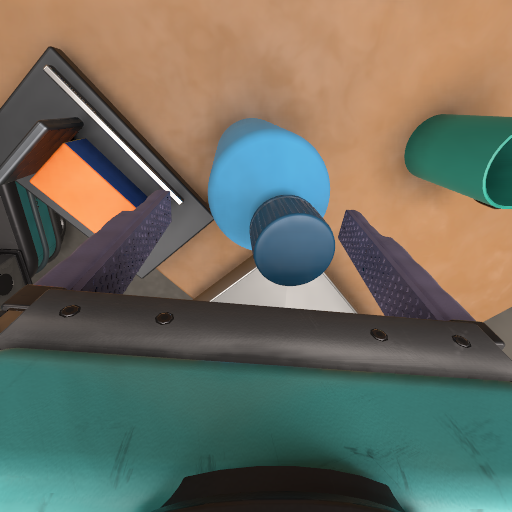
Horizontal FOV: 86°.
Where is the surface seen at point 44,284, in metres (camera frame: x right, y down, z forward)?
(-0.073, 0.010, 0.094)

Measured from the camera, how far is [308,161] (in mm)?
144

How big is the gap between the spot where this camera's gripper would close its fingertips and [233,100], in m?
0.14

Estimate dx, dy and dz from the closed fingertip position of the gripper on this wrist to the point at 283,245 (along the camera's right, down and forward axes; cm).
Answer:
(0.9, 2.7, -10.4)

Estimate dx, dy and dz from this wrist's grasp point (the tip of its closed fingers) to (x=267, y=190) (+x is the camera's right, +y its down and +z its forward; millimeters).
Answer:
(4, 0, -77)

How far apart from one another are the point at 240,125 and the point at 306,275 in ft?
0.51

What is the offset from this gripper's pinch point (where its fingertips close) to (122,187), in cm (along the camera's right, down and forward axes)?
(-12.6, -3.3, 4.9)

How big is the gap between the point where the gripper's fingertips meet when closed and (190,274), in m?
0.19

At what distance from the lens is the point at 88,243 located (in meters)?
0.12

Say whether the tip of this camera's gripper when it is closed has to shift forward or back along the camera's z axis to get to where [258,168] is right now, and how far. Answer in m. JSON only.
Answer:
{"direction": "back", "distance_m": 0.070}

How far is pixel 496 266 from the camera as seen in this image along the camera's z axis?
400 mm

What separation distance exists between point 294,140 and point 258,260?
0.258 feet

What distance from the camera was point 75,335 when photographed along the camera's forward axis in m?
0.06

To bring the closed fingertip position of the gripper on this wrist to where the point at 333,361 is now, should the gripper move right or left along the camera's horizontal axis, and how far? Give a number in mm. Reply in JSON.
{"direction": "right", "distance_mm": 17}

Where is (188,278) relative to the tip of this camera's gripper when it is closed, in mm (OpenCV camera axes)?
(-91, 61, 157)

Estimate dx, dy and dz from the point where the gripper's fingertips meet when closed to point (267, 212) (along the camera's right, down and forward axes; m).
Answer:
(0.003, 0.014, -0.098)

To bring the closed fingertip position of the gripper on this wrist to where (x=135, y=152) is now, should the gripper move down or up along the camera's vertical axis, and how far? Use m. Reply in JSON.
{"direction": "up", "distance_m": 0.068}

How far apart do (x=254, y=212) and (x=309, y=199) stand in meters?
0.03

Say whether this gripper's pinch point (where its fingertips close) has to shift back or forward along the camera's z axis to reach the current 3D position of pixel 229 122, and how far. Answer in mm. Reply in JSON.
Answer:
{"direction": "forward", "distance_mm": 72}

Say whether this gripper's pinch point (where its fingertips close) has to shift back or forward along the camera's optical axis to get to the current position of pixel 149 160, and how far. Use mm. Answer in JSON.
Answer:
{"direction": "forward", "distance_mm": 65}
